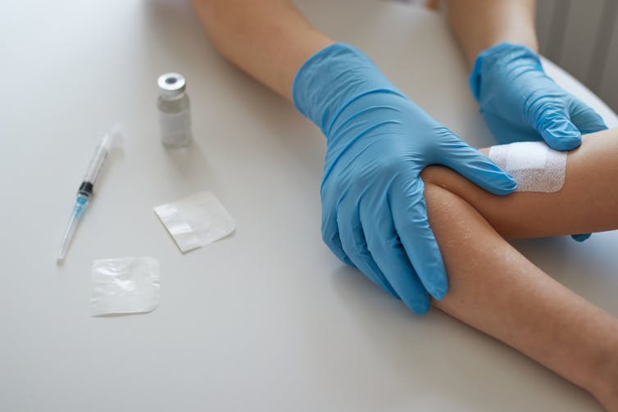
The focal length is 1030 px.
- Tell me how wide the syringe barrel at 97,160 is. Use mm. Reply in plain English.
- About 9 mm, judging by the image.
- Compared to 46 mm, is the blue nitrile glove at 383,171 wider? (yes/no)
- yes
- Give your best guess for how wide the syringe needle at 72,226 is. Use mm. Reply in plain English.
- Roughly 7 mm.
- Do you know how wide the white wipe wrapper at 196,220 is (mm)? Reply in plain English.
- Around 57 mm across.
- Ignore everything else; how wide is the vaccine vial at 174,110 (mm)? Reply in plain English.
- roughly 23 mm
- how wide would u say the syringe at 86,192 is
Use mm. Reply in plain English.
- Somewhere near 11 mm.
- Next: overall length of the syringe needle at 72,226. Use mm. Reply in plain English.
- My estimate is 54 mm.
